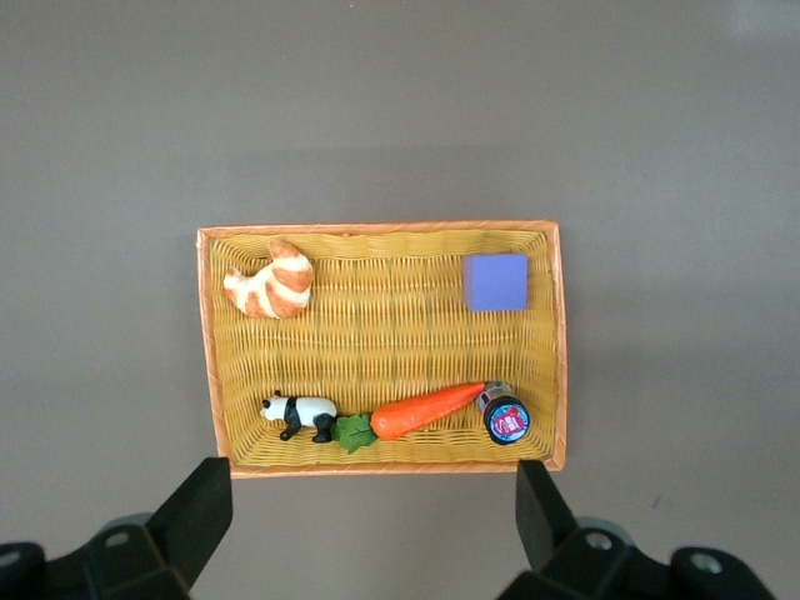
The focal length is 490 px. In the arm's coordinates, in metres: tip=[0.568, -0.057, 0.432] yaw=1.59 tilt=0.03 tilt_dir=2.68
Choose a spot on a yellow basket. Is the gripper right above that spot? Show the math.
Yellow basket: pixel (388, 331)
Going straight down, the gripper lands at: (391, 334)
Offset right in the image ≈ -0.004 m
Offset up in the image ≈ 0.003 m
Image right, in the arm's axes = (cos(yaw), sin(yaw)) = (cos(1.59), sin(1.59)) = (-0.019, 1.000)
Image up, in the arm's axes = (-sin(yaw), cos(yaw)) = (-1.000, -0.019)
Move = offset right × image right + offset up × image up = -0.004 × (-0.019, 1.000) + 0.003 × (-1.000, -0.019) = (-0.003, -0.004) m
New position = tip + move = (0.568, -0.057) + (-0.003, -0.004) = (0.565, -0.061) m
Distance to move = √((-0.003)² + (-0.004)²) = 0.005 m
Lined up (within 0.02 m)? 0.005 < 0.02, so yes
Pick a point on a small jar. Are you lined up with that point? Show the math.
Small jar: pixel (506, 419)
Going straight down, the gripper lands at: (391, 334)
Offset right in the image ≈ 0.122 m
Offset up in the image ≈ -0.084 m
Image right, in the arm's axes = (cos(yaw), sin(yaw)) = (cos(1.59), sin(1.59)) = (-0.019, 1.000)
Image up, in the arm's axes = (-sin(yaw), cos(yaw)) = (-1.000, -0.019)
Move = offset right × image right + offset up × image up = 0.122 × (-0.019, 1.000) + (-0.084) × (-1.000, -0.019) = (0.082, 0.124) m
New position = tip + move = (0.568, -0.057) + (0.082, 0.124) = (0.650, 0.067) m
Distance to move = √(0.082² + 0.124²) = 0.149 m
Lined up (within 0.02 m)? 0.149 ≥ 0.02, so no
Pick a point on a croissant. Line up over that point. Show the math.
Croissant: pixel (276, 293)
Going straight down, the gripper lands at: (391, 334)
Offset right in the image ≈ -0.125 m
Offset up in the image ≈ 0.055 m
Image right, in the arm's axes = (cos(yaw), sin(yaw)) = (cos(1.59), sin(1.59)) = (-0.019, 1.000)
Image up, in the arm's axes = (-sin(yaw), cos(yaw)) = (-1.000, -0.019)
Move = offset right × image right + offset up × image up = -0.125 × (-0.019, 1.000) + 0.055 × (-1.000, -0.019) = (-0.053, -0.126) m
New position = tip + move = (0.568, -0.057) + (-0.053, -0.126) = (0.515, -0.183) m
Distance to move = √((-0.053)² + (-0.126)²) = 0.137 m
Already lined up (within 0.02 m)? 0.137 ≥ 0.02, so no
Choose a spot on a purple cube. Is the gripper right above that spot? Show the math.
Purple cube: pixel (495, 278)
Going straight down, the gripper lands at: (391, 334)
Offset right in the image ≈ 0.115 m
Offset up in the image ≈ 0.067 m
Image right, in the arm's axes = (cos(yaw), sin(yaw)) = (cos(1.59), sin(1.59)) = (-0.019, 1.000)
Image up, in the arm's axes = (-sin(yaw), cos(yaw)) = (-1.000, -0.019)
Move = offset right × image right + offset up × image up = 0.115 × (-0.019, 1.000) + 0.067 × (-1.000, -0.019) = (-0.069, 0.114) m
New position = tip + move = (0.568, -0.057) + (-0.069, 0.114) = (0.499, 0.057) m
Distance to move = √((-0.069)² + 0.114²) = 0.133 m
Lined up (within 0.02 m)? 0.133 ≥ 0.02, so no
